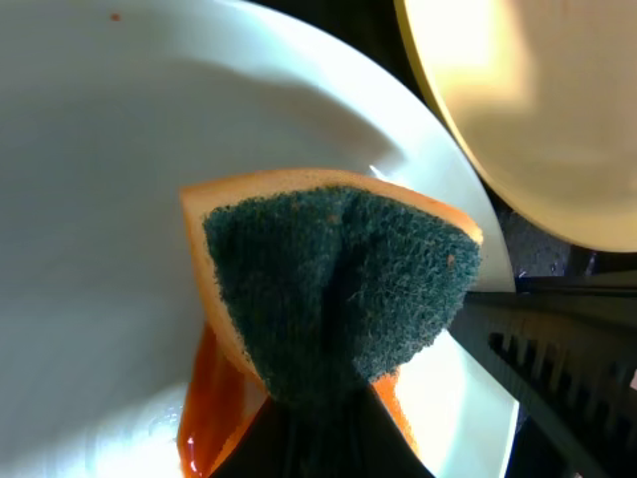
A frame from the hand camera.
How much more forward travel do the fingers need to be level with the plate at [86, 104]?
22 mm
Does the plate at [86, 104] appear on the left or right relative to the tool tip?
left
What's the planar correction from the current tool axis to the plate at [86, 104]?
left 48 mm; up 58 mm
